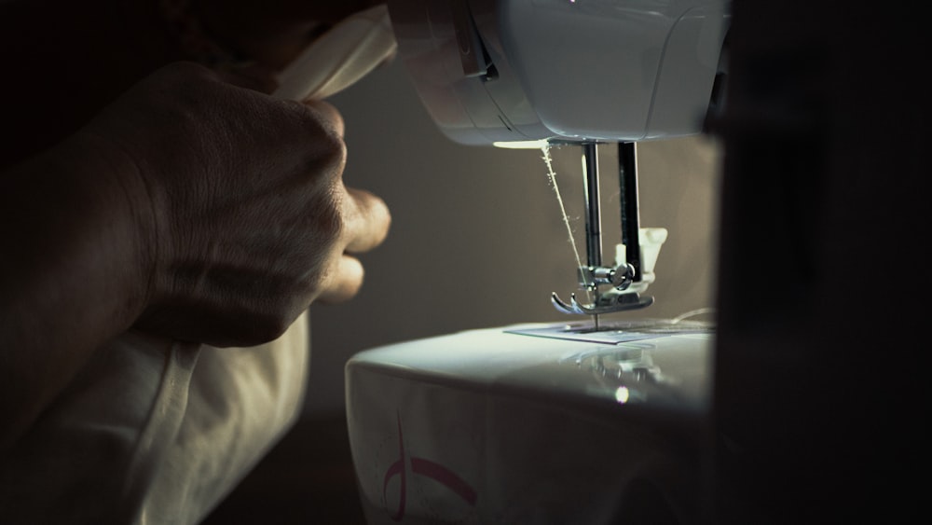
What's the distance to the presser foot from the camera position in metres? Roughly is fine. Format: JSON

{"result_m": 0.42}

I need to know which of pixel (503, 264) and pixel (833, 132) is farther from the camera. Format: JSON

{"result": "pixel (503, 264)"}

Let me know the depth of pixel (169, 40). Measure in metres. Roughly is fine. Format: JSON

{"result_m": 0.51}

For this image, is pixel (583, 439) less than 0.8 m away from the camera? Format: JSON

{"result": true}

